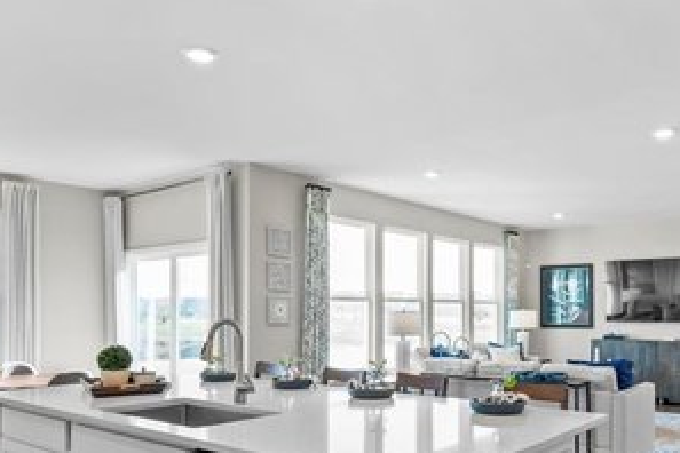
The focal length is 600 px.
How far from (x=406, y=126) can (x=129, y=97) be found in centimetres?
190

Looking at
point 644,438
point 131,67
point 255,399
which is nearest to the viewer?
point 255,399

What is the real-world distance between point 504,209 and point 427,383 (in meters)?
5.05

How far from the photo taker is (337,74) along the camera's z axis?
12.1 ft

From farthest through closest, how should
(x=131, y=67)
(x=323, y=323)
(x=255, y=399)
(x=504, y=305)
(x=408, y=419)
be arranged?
(x=504, y=305), (x=323, y=323), (x=131, y=67), (x=255, y=399), (x=408, y=419)

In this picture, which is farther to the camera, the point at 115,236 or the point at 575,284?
the point at 575,284

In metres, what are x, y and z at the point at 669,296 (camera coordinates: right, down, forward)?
(4.84, 1.02, 8.20)

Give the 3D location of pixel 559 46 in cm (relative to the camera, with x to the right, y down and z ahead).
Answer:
(116, -92, 314)

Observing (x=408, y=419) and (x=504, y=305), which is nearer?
(x=408, y=419)

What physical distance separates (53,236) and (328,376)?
412 cm

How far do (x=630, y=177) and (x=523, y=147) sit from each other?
1693 mm

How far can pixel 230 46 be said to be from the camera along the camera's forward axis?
3384mm

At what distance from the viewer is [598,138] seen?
4707 millimetres

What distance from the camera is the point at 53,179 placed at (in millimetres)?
6889

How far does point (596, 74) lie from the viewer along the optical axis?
136 inches

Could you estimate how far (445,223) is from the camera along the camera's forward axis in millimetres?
8462

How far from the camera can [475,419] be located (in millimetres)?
2172

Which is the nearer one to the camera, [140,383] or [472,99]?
[140,383]

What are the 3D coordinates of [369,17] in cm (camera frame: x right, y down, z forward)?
(17, -96, 296)

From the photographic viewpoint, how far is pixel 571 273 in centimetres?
942

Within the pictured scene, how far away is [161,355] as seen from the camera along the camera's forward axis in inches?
277

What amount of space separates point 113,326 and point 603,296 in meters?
6.95

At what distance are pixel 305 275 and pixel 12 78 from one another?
10.2 feet
